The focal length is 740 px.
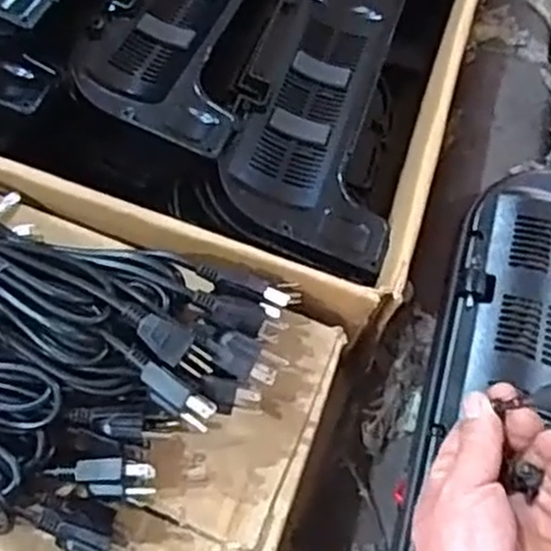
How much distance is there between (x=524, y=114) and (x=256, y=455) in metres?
0.42

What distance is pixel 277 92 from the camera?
683 millimetres

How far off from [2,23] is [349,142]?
1.033 ft

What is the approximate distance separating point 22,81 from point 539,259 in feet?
1.43

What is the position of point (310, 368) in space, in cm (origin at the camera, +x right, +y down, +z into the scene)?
(2.5, 6.7, 55.4)

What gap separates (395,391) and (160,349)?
216 millimetres

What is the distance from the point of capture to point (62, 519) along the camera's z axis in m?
0.49

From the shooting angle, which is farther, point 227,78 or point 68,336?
point 227,78

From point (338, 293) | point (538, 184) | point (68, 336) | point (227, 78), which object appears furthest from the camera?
point (227, 78)

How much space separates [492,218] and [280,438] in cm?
24.6

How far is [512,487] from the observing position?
484mm

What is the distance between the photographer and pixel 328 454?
780 mm

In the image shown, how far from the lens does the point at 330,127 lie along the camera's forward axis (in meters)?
0.68

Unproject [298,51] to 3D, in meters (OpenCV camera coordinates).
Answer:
(0.022, -0.219, 0.706)

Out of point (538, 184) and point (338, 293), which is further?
point (538, 184)

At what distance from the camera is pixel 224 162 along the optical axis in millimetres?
639

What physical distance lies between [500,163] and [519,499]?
32.6 cm

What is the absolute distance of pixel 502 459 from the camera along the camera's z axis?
476 mm

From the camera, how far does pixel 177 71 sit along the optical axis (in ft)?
2.14

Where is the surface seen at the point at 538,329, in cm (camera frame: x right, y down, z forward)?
(19.6, 3.9, 57.2)

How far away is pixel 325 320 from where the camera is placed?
57.0 centimetres

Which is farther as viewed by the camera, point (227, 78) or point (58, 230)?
point (227, 78)

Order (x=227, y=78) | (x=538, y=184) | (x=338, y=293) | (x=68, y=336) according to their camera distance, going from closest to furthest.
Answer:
(x=68, y=336) < (x=338, y=293) < (x=538, y=184) < (x=227, y=78)
